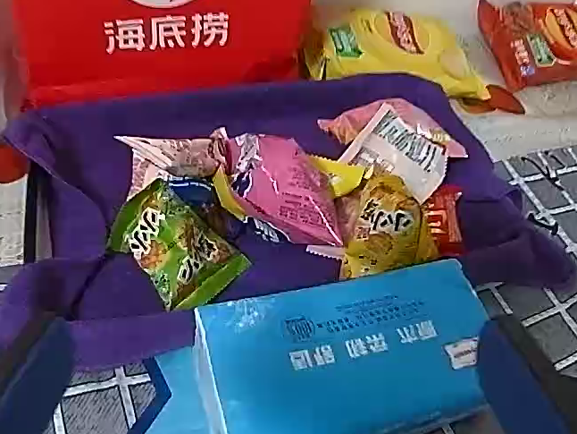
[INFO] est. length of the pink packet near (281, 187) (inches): 3.6
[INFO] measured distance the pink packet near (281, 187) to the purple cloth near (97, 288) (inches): 5.2
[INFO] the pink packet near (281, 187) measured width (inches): 1.9
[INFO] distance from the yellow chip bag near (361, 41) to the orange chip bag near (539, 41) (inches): 9.4
